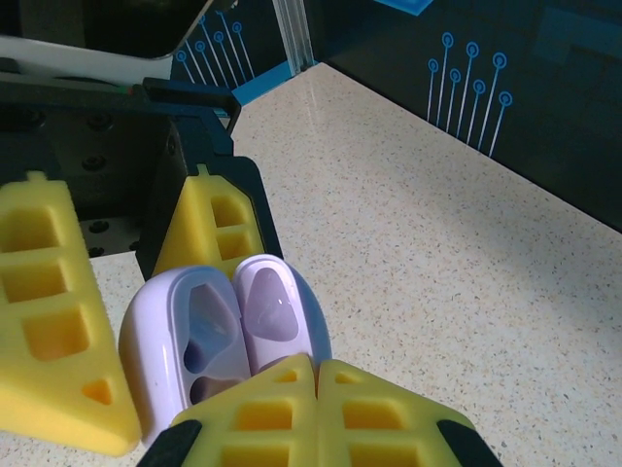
> Please report the distance between the lens and the spot at pixel x=331, y=156.
55.0 cm.
> Distance, the spot at pixel x=491, y=208 to the spot at pixel x=555, y=342?
16.6 cm.
> Compute the depth of the spot at pixel x=491, y=208 in camera coordinates.
44.8 cm.
> Which is closer: the spot at pixel x=170, y=137, the spot at pixel x=555, y=342?
The spot at pixel x=170, y=137.
